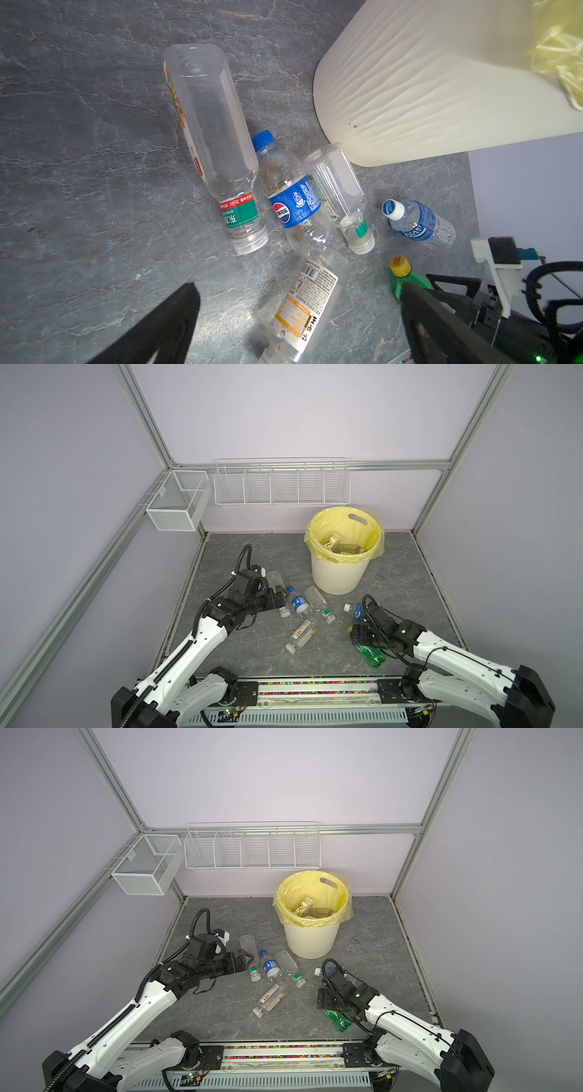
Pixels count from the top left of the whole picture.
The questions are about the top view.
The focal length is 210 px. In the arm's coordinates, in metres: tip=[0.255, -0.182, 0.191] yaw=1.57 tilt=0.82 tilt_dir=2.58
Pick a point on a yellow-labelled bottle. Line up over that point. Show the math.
Yellow-labelled bottle: pixel (303, 311)
Where the gripper would land: (219, 252)
Gap right in the image ~ 0.086 m
Gap up in the image ~ -0.062 m
Image right, in the arm's axes = (cos(yaw), sin(yaw)) = (cos(1.57), sin(1.57)) = (0.001, 1.000)
Image up, in the arm's axes = (-sin(yaw), cos(yaw)) = (-1.000, 0.001)
Move = gap right * image right + gap up * image up = 0.086 * (0.001, 1.000) + (-0.062) * (-1.000, 0.001) = (0.062, 0.086) m
New position = tip + move = (0.255, -0.182) + (0.062, 0.086) = (0.317, -0.096) m
Distance to move = sqrt(0.062**2 + 0.086**2) = 0.106 m
Lined up to begin with (within 0.02 m)? 0.106 >= 0.02, so no
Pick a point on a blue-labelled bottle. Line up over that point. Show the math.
Blue-labelled bottle: pixel (293, 202)
Where the gripper would land: (219, 252)
Gap right in the image ~ 0.070 m
Gap up in the image ~ 0.054 m
Image right, in the arm's axes = (cos(yaw), sin(yaw)) = (cos(1.57), sin(1.57)) = (0.001, 1.000)
Image up, in the arm's axes = (-sin(yaw), cos(yaw)) = (-1.000, 0.001)
Move = gap right * image right + gap up * image up = 0.070 * (0.001, 1.000) + 0.054 * (-1.000, 0.001) = (-0.054, 0.070) m
New position = tip + move = (0.255, -0.182) + (-0.054, 0.070) = (0.201, -0.112) m
Distance to move = sqrt((-0.054)**2 + 0.070**2) = 0.088 m
Lined up to begin with (within 0.02 m)? 0.088 >= 0.02, so no
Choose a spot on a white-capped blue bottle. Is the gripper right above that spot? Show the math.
White-capped blue bottle: pixel (416, 223)
Where the gripper would land: (219, 252)
Gap right in the image ~ 0.304 m
Gap up in the image ~ 0.029 m
Image right, in the arm's axes = (cos(yaw), sin(yaw)) = (cos(1.57), sin(1.57)) = (0.001, 1.000)
Image up, in the arm's axes = (-sin(yaw), cos(yaw)) = (-1.000, 0.001)
Move = gap right * image right + gap up * image up = 0.304 * (0.001, 1.000) + 0.029 * (-1.000, 0.001) = (-0.029, 0.304) m
New position = tip + move = (0.255, -0.182) + (-0.029, 0.304) = (0.226, 0.122) m
Distance to move = sqrt((-0.029)**2 + 0.304**2) = 0.305 m
Lined up (within 0.02 m)? 0.305 >= 0.02, so no
